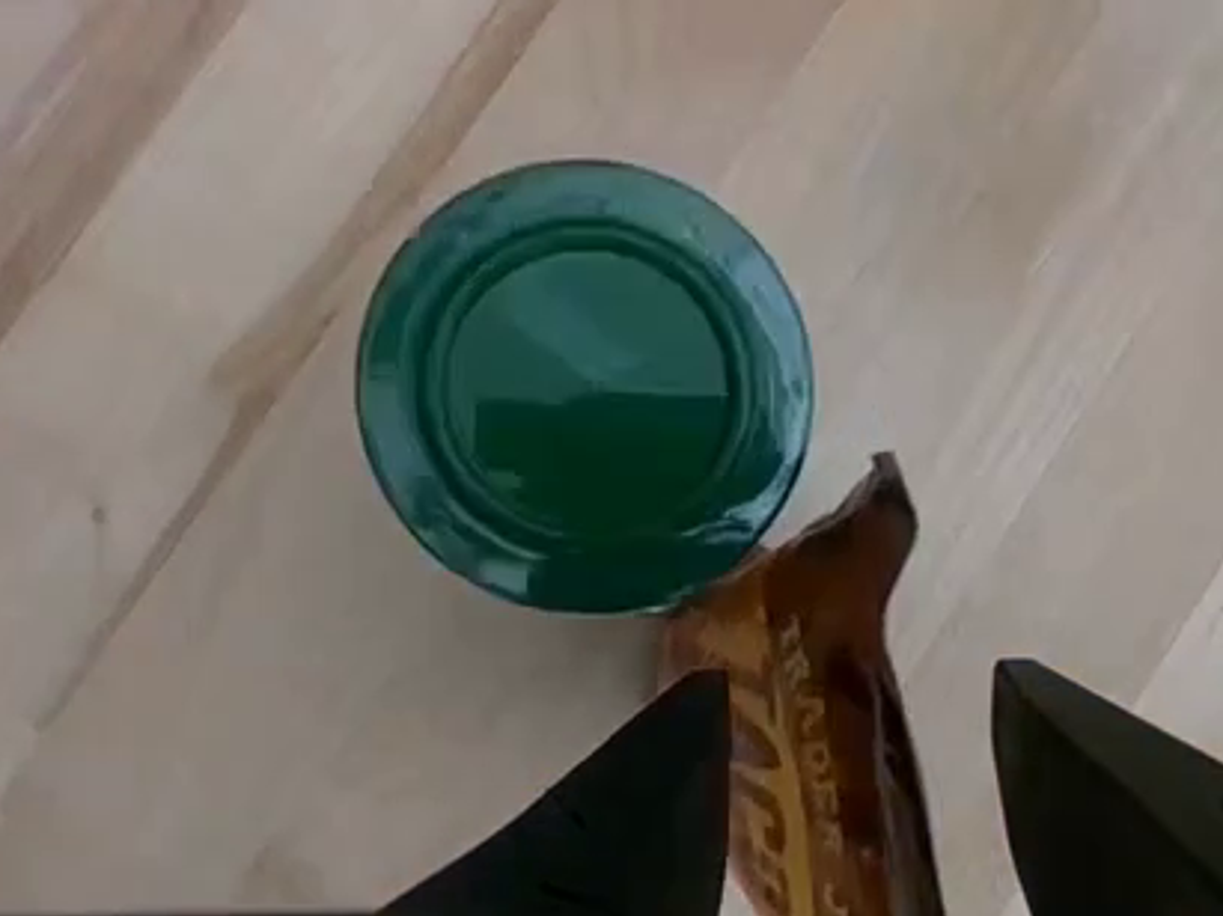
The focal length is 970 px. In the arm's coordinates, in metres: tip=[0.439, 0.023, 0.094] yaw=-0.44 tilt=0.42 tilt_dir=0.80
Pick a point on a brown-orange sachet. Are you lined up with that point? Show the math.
Brown-orange sachet: at (807, 801)
Where the gripper would land: (848, 703)
Gap right in the image ≈ -0.004 m
Gap up in the image ≈ -0.012 m
Image right, in the arm's axes = (cos(yaw), sin(yaw)) = (cos(-0.44), sin(-0.44)) = (0.905, -0.426)
Image up, in the arm's axes = (-sin(yaw), cos(yaw)) = (0.426, 0.905)
Move = gap right × image right + gap up × image up = -0.004 × (0.905, -0.426) + (-0.012) × (0.426, 0.905) = (-0.009, -0.009) m
New position = tip + move = (0.439, 0.023) + (-0.009, -0.009) = (0.430, 0.014) m
Distance to move = √((-0.009)² + (-0.009)²) = 0.013 m
Lined up (within 0.02 m)? 0.013 < 0.02, so yes
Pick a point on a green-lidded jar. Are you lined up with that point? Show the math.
Green-lidded jar: at (581, 379)
Where the gripper would land: (848, 703)
Gap right in the image ≈ -0.030 m
Gap up in the image ≈ 0.033 m
Image right, in the arm's axes = (cos(yaw), sin(yaw)) = (cos(-0.44), sin(-0.44)) = (0.905, -0.426)
Image up, in the arm's axes = (-sin(yaw), cos(yaw)) = (0.426, 0.905)
Move = gap right × image right + gap up × image up = -0.030 × (0.905, -0.426) + 0.033 × (0.426, 0.905) = (-0.013, 0.043) m
New position = tip + move = (0.439, 0.023) + (-0.013, 0.043) = (0.426, 0.066) m
Distance to move = √((-0.013)² + 0.043²) = 0.045 m
Lined up (within 0.02 m)? 0.045 ≥ 0.02, so no
